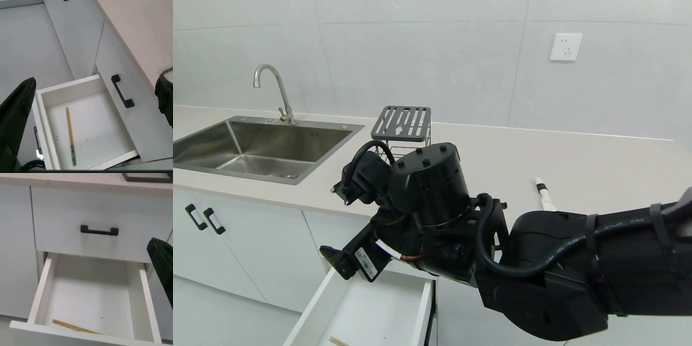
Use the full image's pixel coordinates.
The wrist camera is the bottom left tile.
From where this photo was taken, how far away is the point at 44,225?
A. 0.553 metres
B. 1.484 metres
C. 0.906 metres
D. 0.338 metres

A

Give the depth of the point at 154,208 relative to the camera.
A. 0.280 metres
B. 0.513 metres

B

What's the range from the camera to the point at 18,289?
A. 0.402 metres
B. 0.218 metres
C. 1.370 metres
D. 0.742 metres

D

